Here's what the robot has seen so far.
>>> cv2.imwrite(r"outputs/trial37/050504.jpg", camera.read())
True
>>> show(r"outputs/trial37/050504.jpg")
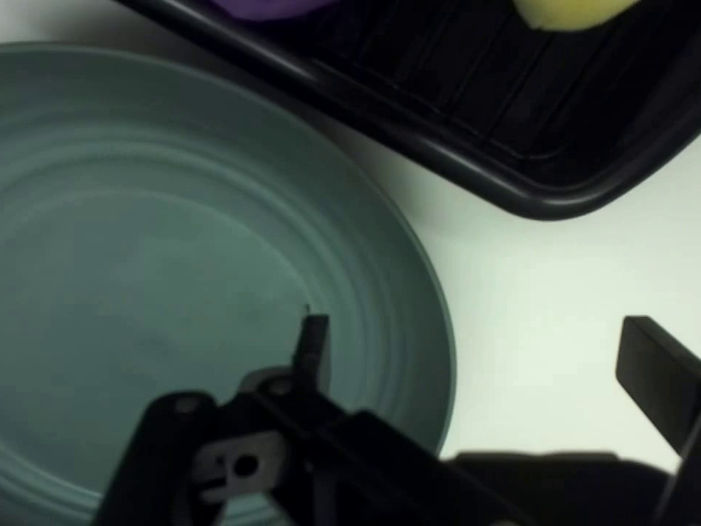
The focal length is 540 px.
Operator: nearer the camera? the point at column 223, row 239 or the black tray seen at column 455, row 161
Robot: black tray seen at column 455, row 161
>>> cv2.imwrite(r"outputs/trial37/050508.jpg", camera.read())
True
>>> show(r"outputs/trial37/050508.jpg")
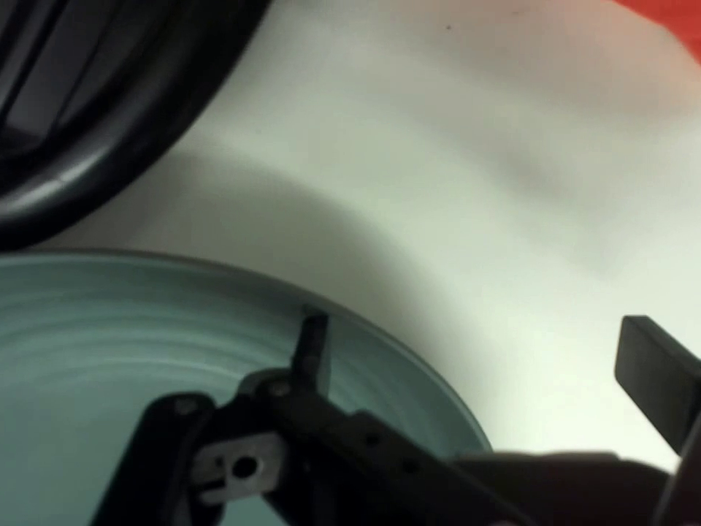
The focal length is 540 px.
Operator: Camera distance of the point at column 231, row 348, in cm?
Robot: 17.1
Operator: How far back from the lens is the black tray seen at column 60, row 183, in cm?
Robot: 12.2
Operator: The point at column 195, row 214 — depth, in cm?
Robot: 15.6
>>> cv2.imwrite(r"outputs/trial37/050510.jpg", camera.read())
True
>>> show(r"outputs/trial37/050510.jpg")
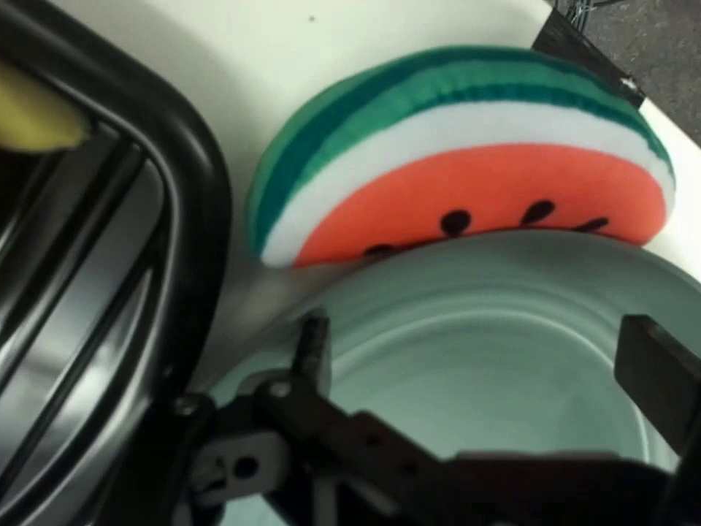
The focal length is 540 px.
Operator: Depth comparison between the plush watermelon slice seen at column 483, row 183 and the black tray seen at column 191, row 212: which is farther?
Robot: plush watermelon slice
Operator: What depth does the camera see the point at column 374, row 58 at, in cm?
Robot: 16.1
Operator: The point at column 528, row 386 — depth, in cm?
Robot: 20.0
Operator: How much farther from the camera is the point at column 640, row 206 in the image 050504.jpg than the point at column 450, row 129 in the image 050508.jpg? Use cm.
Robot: 5.9
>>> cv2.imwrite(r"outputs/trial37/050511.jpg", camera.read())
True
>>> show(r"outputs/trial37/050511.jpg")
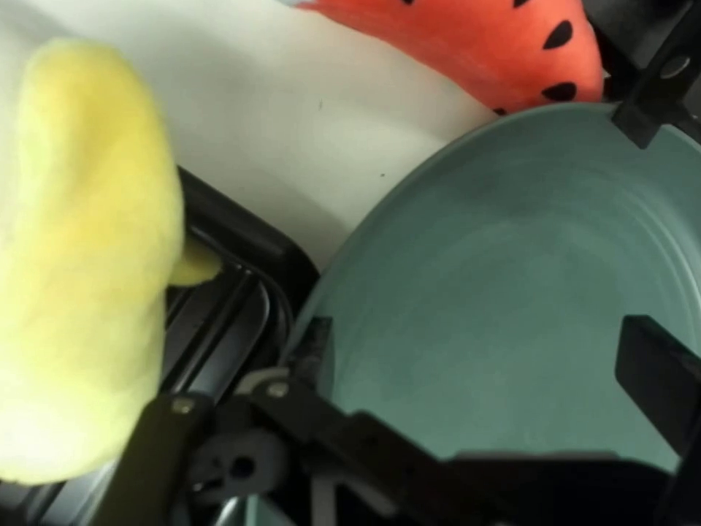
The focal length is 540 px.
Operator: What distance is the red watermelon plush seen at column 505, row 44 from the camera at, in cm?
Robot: 17.3
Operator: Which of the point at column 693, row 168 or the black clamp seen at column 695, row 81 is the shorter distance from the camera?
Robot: black clamp seen at column 695, row 81
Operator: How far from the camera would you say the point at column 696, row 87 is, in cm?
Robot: 15.8
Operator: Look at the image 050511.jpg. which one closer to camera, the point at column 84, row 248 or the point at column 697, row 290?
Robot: point at column 84, row 248
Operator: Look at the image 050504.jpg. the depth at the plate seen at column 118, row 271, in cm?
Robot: 22.6
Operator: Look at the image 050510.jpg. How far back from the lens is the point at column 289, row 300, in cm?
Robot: 17.2
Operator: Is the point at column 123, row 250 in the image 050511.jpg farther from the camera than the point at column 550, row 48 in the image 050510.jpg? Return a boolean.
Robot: False
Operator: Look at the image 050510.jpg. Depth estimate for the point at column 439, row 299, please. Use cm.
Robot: 17.9
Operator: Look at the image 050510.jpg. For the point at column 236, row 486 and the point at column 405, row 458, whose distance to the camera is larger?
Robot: point at column 236, row 486
